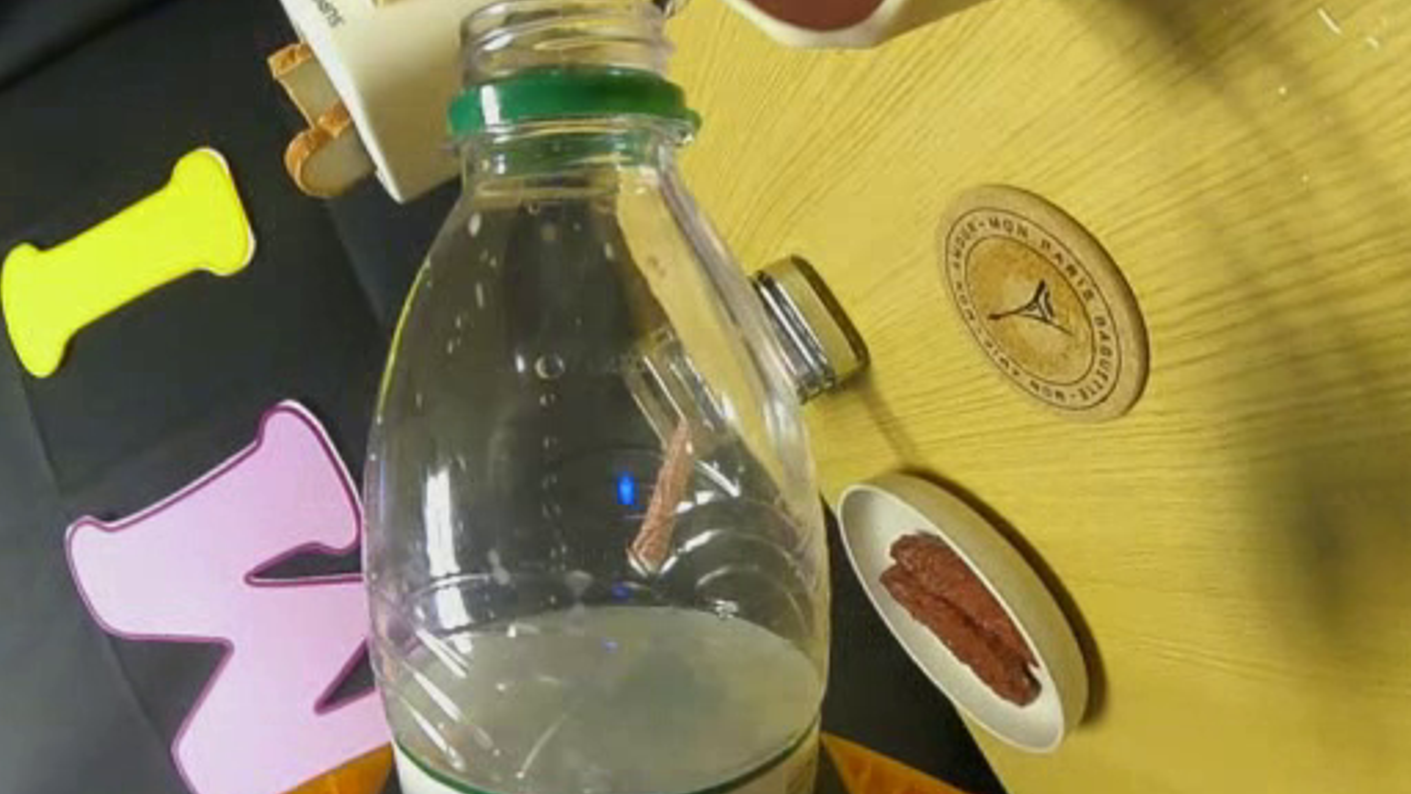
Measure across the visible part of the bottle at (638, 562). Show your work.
Actual size ≈ 5.8 cm
Endpoints: (370, 598), (829, 537)
Apparent size = √((829 - 370)² + (598 - 537)²) = 463 px
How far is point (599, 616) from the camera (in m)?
0.100
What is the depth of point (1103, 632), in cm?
35.1
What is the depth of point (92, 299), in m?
0.771
